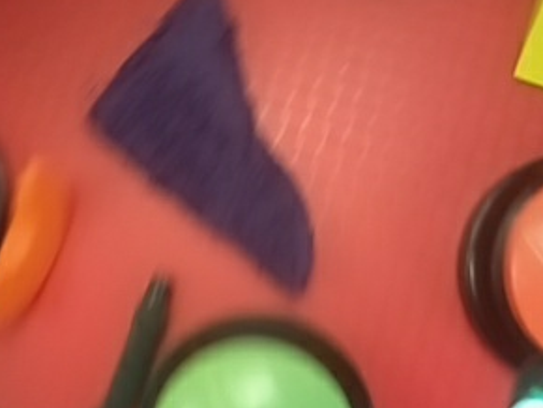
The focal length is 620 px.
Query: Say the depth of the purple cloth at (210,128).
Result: 9.5 in
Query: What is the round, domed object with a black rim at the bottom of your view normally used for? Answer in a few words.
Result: Being pressed as a button
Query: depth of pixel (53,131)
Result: 9.8 in
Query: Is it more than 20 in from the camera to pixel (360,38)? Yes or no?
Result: no
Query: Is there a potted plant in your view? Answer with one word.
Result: No
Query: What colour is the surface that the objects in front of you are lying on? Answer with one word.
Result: Red
